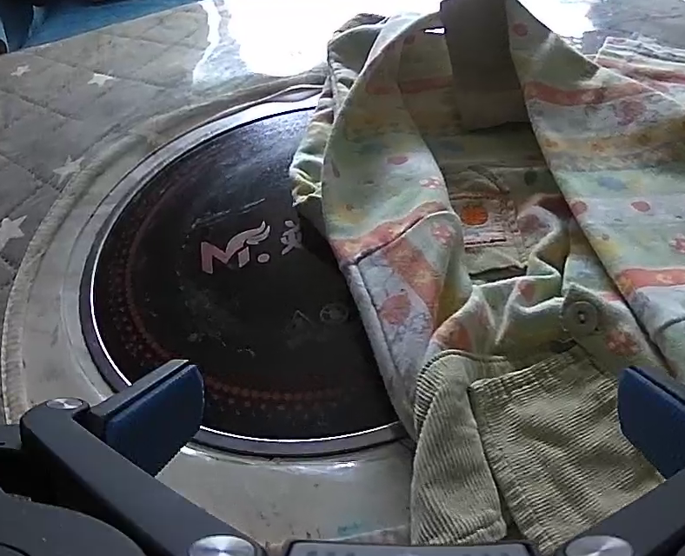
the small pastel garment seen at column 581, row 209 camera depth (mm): 274
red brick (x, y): No red brick in this image
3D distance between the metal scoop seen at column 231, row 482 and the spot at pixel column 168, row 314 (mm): Not in view
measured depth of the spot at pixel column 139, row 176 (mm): 363
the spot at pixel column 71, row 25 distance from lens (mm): 1414
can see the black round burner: True
